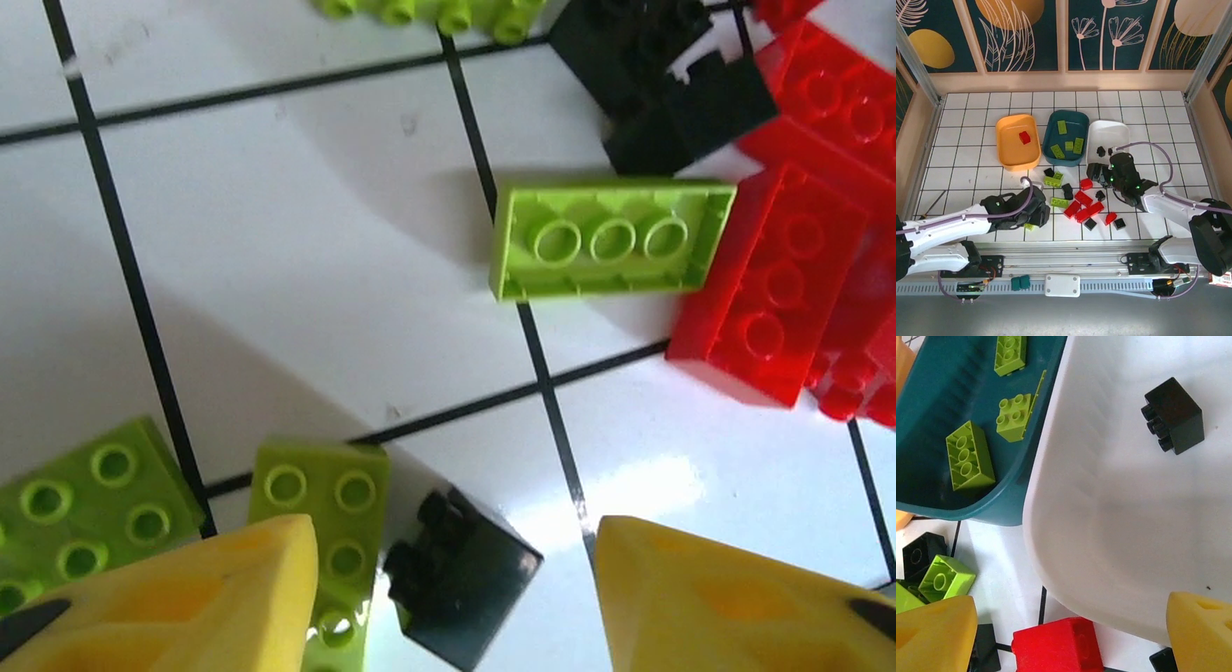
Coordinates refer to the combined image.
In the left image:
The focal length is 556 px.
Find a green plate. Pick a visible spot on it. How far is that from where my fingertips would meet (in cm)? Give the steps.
Where the fingertips would meet: pixel (453, 541), depth ≈ 9.4 cm
Green plate: pixel (610, 240), depth ≈ 15.5 cm
Ahead = object depth − fingertip depth = 15.5 − 9.4 = 6.1 cm
Right of the fingertips ≈ 4.5 cm
Down from the fingertips ≈ -6.2 cm
Distance = √(ahead² + right² + down²) = √(6.1² + 4.5² + (-6.2)²) = 9.8 cm
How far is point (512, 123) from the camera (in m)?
0.163
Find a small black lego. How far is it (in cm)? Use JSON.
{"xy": [471, 579], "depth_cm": 12.5}
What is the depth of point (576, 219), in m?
0.150
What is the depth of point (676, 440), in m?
0.170
